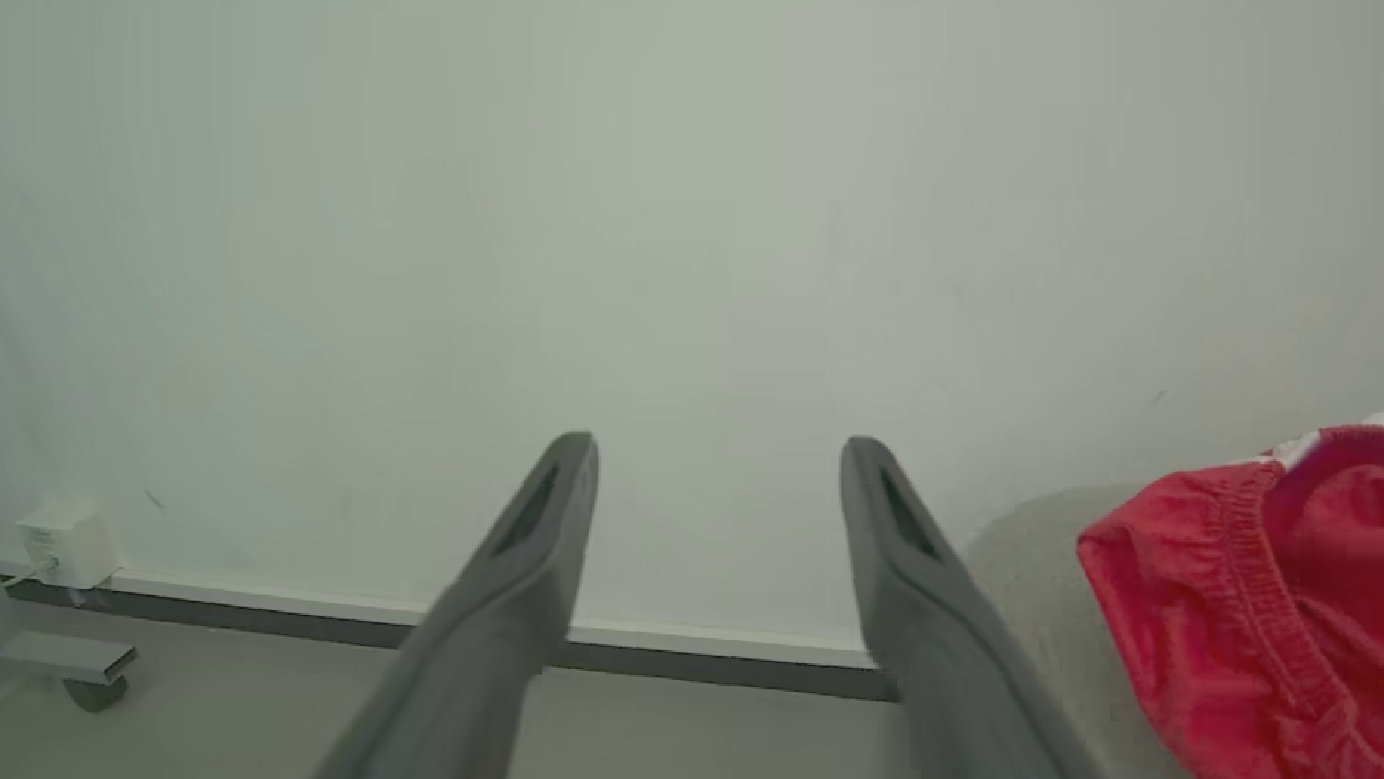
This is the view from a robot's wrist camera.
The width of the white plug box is 10.0cm.
